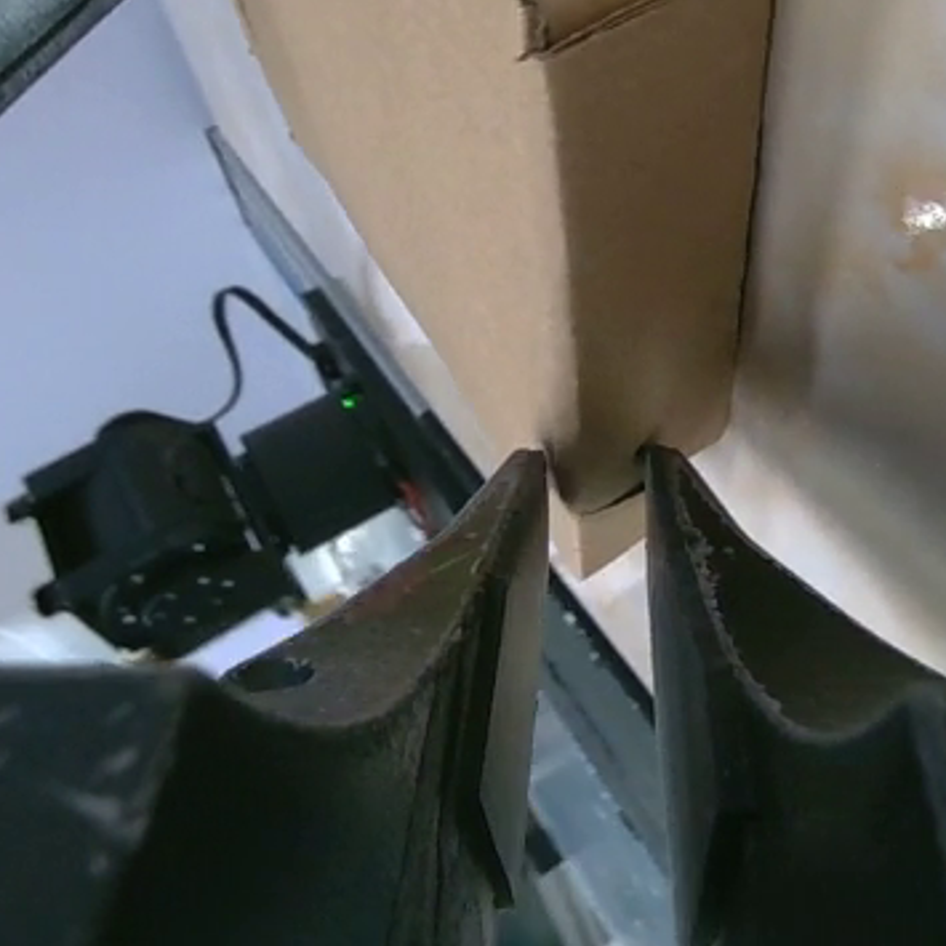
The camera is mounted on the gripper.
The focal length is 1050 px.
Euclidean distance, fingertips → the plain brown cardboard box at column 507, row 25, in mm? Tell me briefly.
72 mm, roughly.
